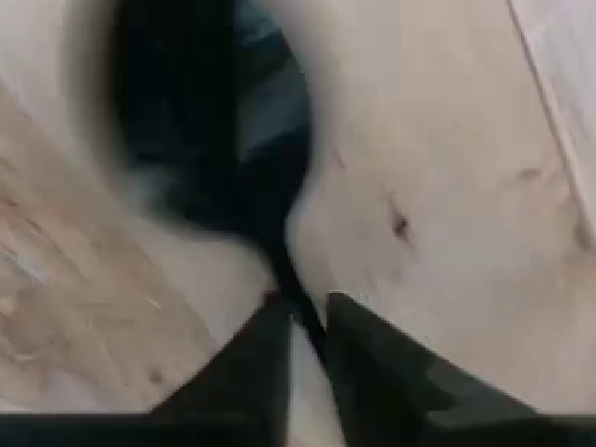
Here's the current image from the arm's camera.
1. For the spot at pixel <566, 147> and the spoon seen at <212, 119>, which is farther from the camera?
I'd go with the spot at pixel <566, 147>.
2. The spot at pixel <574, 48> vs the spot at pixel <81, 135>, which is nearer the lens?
The spot at pixel <81, 135> is the nearer one.
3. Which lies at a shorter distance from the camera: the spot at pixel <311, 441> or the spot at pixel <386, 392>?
The spot at pixel <386, 392> is closer to the camera.
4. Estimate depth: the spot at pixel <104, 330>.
Looks like 4.0 inches.
